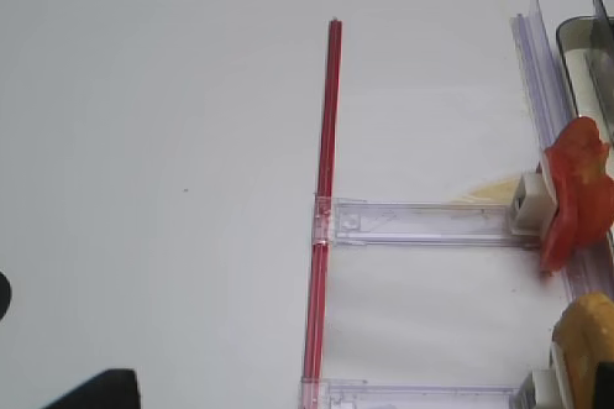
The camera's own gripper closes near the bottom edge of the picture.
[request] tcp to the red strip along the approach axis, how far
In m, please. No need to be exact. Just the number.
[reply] 0.22
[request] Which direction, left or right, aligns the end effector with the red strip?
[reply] left
